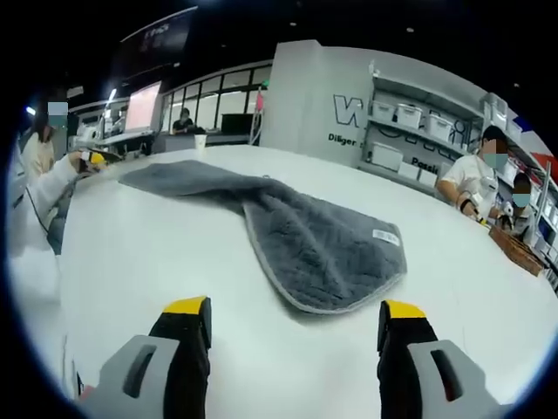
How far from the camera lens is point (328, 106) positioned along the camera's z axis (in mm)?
2376

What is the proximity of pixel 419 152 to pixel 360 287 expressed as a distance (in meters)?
2.682

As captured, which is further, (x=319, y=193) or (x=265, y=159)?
(x=265, y=159)

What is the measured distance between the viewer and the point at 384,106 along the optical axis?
1.654 meters

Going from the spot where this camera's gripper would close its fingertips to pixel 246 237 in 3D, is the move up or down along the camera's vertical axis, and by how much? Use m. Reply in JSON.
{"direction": "up", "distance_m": 0.028}

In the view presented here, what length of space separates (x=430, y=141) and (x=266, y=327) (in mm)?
2823

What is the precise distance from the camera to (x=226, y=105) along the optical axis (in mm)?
3813

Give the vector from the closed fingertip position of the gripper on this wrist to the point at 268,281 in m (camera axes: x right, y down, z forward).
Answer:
(-0.031, 0.010, 0.053)

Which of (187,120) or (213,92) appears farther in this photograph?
(213,92)

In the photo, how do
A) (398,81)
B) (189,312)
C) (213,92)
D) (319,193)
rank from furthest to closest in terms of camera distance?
(213,92)
(398,81)
(319,193)
(189,312)

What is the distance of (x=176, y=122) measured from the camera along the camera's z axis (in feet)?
8.591

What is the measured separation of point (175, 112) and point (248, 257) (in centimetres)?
702.3

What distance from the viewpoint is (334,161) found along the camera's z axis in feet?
8.776

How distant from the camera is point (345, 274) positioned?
0.629 feet

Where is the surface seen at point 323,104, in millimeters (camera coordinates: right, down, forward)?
(537, -1720, 2393)

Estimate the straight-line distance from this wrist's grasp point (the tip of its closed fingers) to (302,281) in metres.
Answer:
0.051

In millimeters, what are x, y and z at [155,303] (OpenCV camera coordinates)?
(-121, 78, 122)

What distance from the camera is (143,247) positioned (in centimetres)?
18.1

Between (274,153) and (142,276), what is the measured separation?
1024 millimetres

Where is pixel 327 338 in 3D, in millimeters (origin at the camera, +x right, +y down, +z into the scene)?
(32, 101, 128)

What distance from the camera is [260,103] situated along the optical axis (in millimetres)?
2542

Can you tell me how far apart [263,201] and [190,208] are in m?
0.134

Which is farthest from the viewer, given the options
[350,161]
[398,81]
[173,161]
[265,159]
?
[350,161]

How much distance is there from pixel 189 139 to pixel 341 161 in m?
2.276

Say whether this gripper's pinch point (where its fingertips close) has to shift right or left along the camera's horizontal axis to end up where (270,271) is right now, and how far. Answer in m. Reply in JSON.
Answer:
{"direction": "left", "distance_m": 0.030}

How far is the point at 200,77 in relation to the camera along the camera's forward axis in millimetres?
3693

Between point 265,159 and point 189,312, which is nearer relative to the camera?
point 189,312
